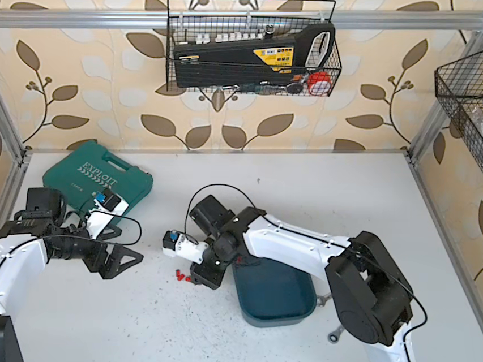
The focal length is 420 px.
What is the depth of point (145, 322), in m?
0.917
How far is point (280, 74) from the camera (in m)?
0.866
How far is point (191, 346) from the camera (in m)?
0.877
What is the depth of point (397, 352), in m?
0.578
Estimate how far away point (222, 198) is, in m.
0.809
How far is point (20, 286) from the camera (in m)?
0.538
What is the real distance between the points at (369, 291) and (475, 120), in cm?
47.2
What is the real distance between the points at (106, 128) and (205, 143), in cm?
29.1
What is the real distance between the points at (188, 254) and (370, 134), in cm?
69.5
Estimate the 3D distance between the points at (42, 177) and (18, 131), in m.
0.209
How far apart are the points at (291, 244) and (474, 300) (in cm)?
64.8
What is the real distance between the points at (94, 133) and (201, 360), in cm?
69.5
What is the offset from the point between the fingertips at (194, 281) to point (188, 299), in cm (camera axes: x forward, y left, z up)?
-0.6, 1.4, -4.0
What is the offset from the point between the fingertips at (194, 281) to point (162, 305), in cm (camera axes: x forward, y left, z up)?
-1.1, 7.1, -5.2
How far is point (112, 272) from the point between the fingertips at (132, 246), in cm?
10.2
